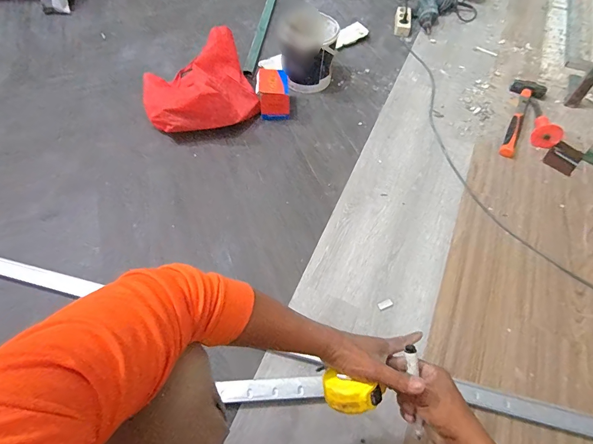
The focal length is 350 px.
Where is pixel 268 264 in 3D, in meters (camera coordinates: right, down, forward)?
(-0.071, 0.105, 0.874)

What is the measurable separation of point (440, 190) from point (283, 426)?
706 mm

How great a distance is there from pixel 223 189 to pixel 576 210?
3.122ft

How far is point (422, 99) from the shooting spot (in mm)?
1165

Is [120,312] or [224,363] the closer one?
[120,312]

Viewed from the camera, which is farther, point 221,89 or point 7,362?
point 221,89

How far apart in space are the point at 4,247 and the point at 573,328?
1.398m

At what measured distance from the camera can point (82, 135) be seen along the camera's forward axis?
3.633ft

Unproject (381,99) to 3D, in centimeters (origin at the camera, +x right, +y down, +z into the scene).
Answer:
(28.6, -41.8, 116.8)

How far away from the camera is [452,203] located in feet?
3.148

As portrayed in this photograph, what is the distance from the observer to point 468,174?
1010 millimetres

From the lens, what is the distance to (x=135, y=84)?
122.7 centimetres

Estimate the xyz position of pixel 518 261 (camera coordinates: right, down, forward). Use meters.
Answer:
(0.537, 0.093, 0.870)

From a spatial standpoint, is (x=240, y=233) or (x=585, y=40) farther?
(x=585, y=40)

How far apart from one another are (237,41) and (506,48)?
1017 millimetres

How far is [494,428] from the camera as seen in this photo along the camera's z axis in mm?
703

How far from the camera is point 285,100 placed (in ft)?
3.546

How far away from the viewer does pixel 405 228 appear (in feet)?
3.010

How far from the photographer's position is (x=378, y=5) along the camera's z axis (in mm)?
1465

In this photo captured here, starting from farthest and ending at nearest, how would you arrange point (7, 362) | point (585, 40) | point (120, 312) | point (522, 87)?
point (585, 40) > point (522, 87) > point (120, 312) > point (7, 362)

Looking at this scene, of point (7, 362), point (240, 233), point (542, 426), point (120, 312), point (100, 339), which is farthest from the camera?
point (240, 233)

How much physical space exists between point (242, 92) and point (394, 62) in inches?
23.25

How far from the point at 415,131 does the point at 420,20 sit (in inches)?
22.74
